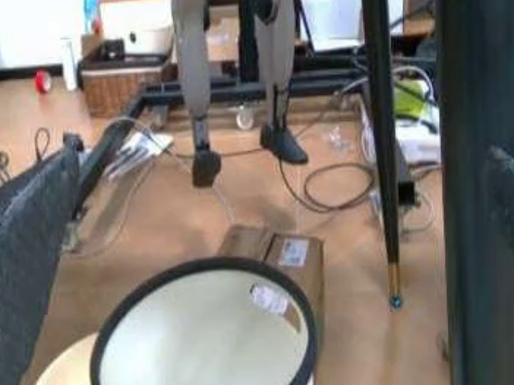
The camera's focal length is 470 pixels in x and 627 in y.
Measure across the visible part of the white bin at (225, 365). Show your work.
True size ≈ 21.4 cm
Opposite edges: (91, 365), (314, 365)
Apparent size = 314 - 91 = 223 px
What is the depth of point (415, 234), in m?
1.344
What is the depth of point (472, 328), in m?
0.300
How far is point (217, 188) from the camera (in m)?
1.666
